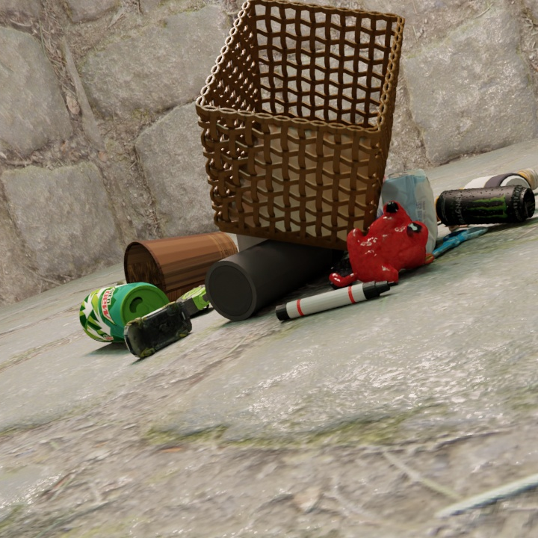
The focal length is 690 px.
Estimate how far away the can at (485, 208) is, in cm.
97.3
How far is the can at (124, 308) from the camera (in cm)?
99.0
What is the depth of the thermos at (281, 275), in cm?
98.0
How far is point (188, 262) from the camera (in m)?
1.15
